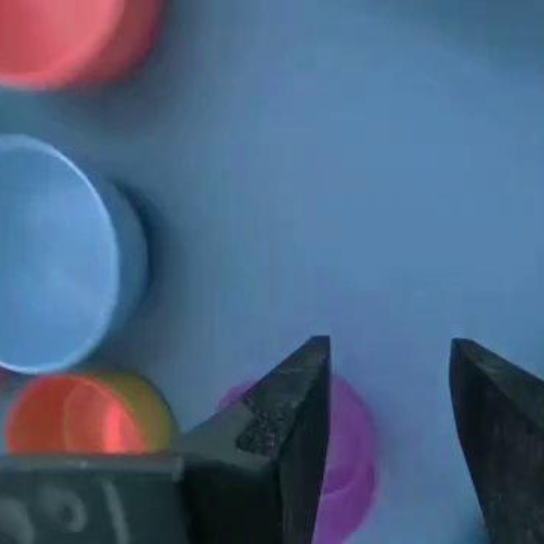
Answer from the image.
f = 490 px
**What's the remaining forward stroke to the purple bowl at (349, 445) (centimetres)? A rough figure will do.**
Around 15 cm to go.

